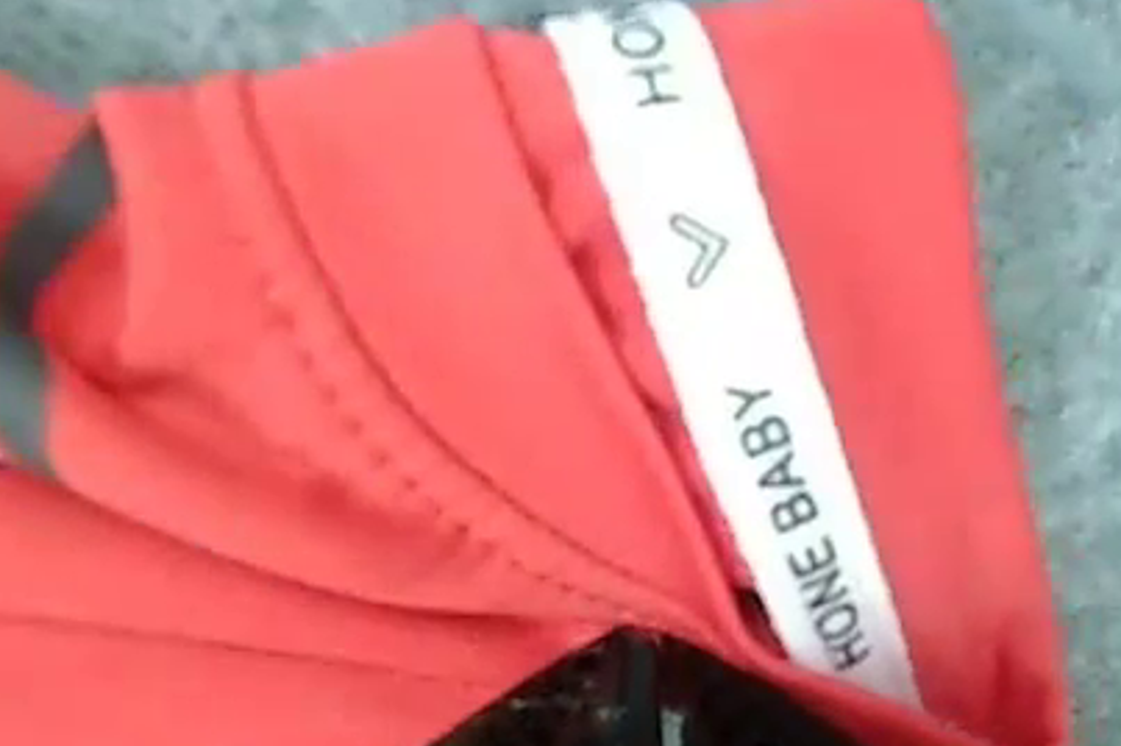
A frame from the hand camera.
Determine the physical width of the white neck tape at [746, 377].

0.5 inches

Give me the longest visible dimension of the white neck tape at [746, 377].

2.5 inches

